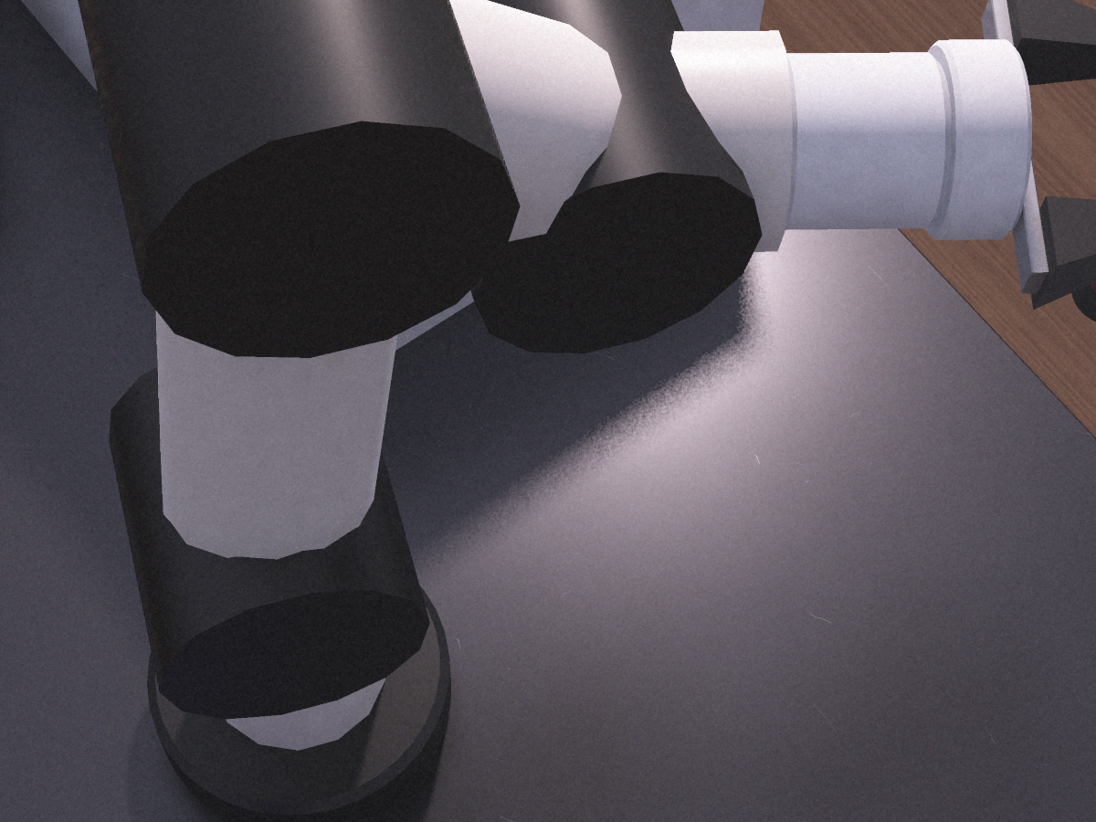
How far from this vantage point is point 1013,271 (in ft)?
6.389

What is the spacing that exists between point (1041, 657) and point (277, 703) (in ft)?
1.192

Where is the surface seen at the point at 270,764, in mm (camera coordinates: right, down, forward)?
(-117, 150, 841)

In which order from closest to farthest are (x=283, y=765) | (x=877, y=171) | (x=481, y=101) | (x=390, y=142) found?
1. (x=390, y=142)
2. (x=481, y=101)
3. (x=877, y=171)
4. (x=283, y=765)

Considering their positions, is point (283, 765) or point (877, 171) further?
point (283, 765)

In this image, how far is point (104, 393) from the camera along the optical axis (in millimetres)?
972

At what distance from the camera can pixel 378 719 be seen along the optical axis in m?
0.852

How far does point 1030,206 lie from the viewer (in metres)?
0.677

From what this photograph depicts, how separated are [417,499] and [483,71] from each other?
41.1 cm

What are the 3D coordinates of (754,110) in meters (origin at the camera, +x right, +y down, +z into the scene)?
(0.068, -0.099, 0.656)

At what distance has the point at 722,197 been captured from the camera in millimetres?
646

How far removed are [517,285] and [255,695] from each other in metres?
0.198

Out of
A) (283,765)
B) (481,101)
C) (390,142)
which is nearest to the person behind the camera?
(390,142)

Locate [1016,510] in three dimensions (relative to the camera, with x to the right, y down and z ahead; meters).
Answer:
(0.223, 0.047, 0.947)

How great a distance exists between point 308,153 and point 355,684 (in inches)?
12.84

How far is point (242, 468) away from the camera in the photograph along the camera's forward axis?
63.9cm

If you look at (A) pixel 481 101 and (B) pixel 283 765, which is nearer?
(A) pixel 481 101

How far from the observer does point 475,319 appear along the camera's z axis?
0.997m

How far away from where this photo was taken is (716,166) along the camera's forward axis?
0.639 metres

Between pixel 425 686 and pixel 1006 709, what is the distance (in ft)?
0.864

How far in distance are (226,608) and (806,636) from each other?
12.82 inches

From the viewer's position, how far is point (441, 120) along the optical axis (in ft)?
1.602

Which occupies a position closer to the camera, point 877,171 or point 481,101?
point 481,101
